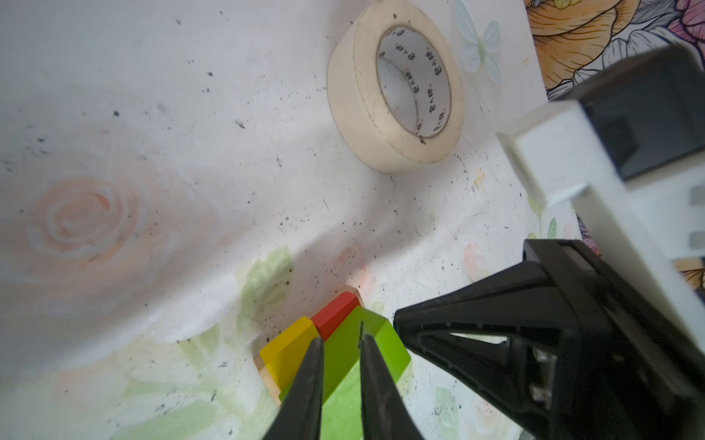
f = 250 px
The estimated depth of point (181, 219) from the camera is 5.3 in.
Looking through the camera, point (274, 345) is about 5.3 in away.
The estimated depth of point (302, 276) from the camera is 6.6 in.
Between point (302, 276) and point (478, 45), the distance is 13.2 in.
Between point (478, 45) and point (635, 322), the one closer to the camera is point (635, 322).
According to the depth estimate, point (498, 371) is 5.1 in from the camera.
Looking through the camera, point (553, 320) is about 3.8 in away.
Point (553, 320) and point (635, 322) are 1.1 in apart.
